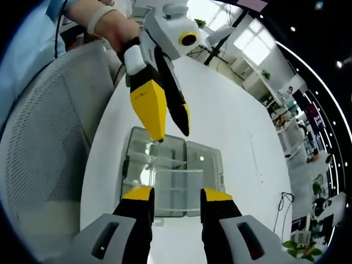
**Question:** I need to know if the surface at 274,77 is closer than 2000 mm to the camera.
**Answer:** no

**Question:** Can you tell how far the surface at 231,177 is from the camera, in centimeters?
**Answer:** Depth: 33 cm.

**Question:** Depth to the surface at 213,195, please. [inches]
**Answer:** It's roughly 3 in from the lens.

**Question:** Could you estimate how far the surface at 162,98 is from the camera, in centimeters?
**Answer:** 9 cm or so.

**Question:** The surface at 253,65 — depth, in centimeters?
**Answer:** Close to 367 cm.

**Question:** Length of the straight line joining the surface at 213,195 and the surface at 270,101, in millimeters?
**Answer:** I get 4042 mm.

